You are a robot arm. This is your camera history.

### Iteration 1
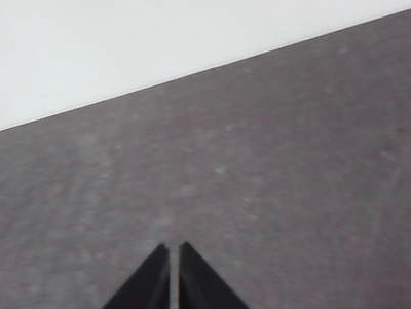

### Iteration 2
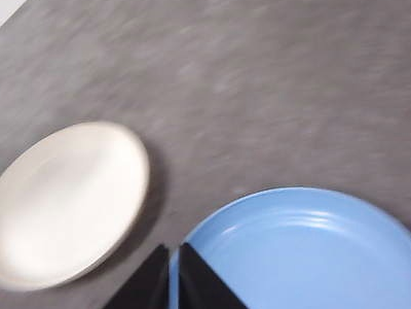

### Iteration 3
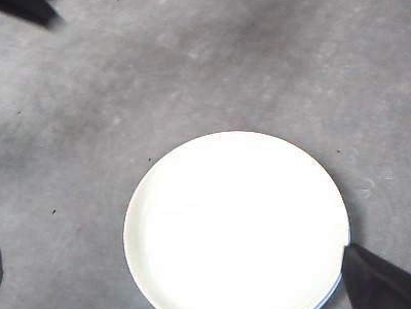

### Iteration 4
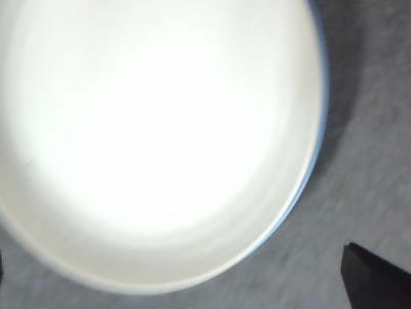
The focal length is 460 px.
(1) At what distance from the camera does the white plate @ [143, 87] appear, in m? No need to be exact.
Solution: ~0.26m
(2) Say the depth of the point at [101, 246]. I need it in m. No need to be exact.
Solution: ~0.28m
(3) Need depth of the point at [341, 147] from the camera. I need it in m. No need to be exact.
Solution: ~0.23m
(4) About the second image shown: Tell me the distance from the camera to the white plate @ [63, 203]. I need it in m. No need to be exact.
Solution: ~0.49m
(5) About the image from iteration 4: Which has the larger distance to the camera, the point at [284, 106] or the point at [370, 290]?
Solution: the point at [284, 106]
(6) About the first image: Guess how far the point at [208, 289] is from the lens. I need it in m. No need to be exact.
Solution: ~0.09m
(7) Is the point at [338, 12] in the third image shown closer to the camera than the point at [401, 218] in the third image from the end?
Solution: nope
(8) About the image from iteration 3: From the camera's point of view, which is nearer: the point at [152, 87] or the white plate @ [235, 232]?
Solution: the white plate @ [235, 232]
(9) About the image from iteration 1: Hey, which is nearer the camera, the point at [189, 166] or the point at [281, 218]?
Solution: the point at [281, 218]
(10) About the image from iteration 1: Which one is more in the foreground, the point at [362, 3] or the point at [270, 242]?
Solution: the point at [270, 242]
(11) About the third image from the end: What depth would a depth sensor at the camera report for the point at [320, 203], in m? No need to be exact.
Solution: ~0.38m
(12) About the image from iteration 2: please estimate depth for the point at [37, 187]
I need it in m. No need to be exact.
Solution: ~0.52m
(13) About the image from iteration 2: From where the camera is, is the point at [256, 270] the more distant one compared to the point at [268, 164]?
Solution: nope
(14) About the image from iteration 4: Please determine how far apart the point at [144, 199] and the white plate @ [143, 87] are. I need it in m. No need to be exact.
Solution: ~0.07m
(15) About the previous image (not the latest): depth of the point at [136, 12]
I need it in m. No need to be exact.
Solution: ~0.68m
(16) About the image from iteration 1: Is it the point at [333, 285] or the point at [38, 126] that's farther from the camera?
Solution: the point at [38, 126]
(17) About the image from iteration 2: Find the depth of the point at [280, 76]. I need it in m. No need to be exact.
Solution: ~0.50m
